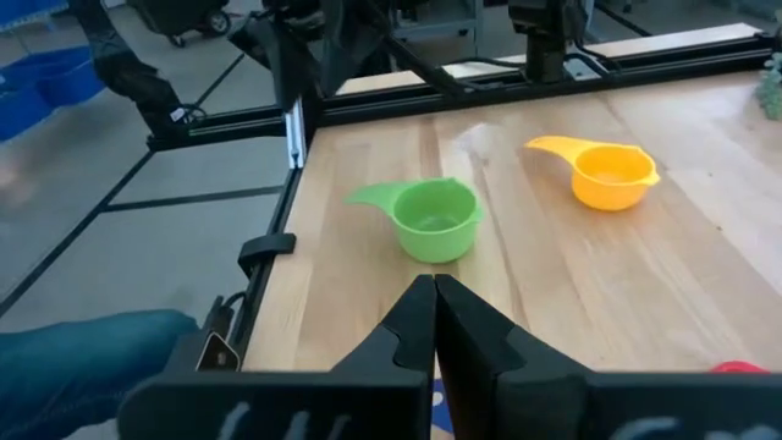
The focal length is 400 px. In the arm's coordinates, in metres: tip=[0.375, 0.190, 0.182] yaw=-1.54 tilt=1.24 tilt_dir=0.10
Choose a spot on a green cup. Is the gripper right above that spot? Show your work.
Green cup: at (430, 220)
Spot straight below the gripper: below the picture
Gap right in the picture ~ -0.010 m
Gap up in the picture ~ 0.225 m
Picture right, in the arm's axes = (cos(yaw), sin(yaw)) = (cos(-1.54), sin(-1.54)) = (0.031, -1.000)
Picture up, in the arm's axes = (-sin(yaw), cos(yaw)) = (1.000, 0.031)
Move = gap right * picture right + gap up * picture up = -0.010 * (0.031, -1.000) + 0.225 * (1.000, 0.031) = (0.225, 0.017) m
Goal = tip + move = (0.375, 0.190) + (0.225, 0.017) = (0.600, 0.207) m
Distance to move = sqrt(0.225**2 + 0.017**2) = 0.226 m
Lined up (within 0.02 m)? 0.226 >= 0.02, so no
